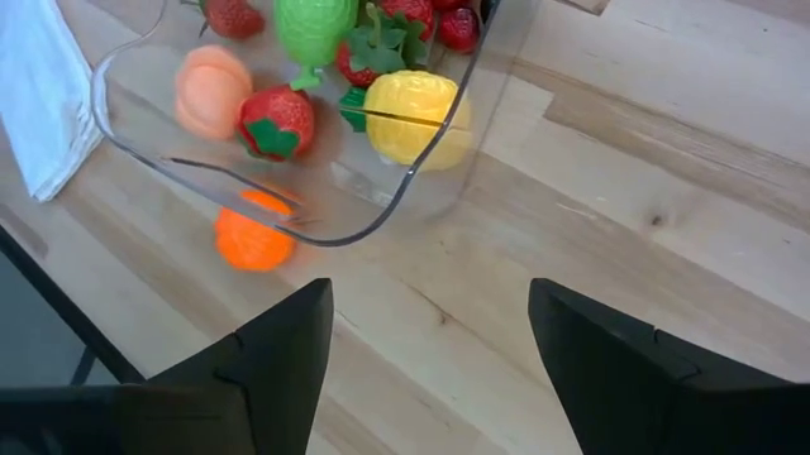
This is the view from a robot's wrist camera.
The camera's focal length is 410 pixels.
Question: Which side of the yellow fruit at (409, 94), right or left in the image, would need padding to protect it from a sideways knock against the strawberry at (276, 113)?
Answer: Left.

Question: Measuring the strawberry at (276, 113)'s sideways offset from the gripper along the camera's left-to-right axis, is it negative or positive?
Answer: Negative.

